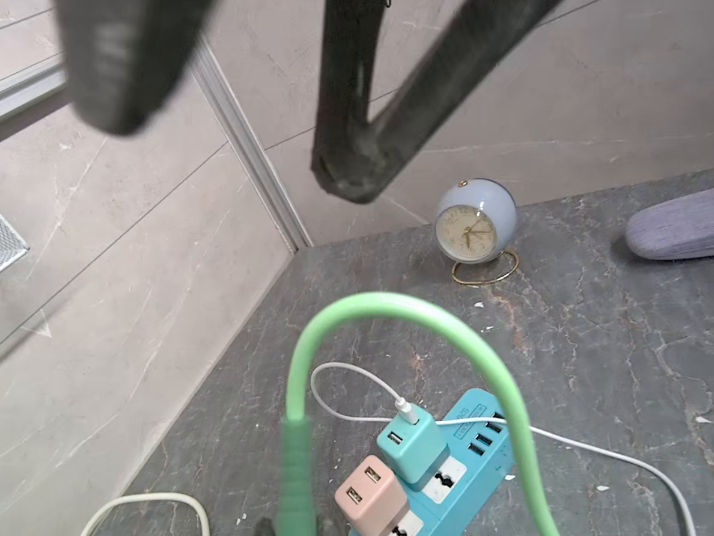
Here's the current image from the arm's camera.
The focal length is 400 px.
(1) What distance separates the pink charger at (372, 501) from the camera in cm?
Solution: It's 26.8 centimetres away.
(2) how wide would u say the pink charger at (372, 501) is
(in cm)
Solution: Close to 4.1 centimetres.
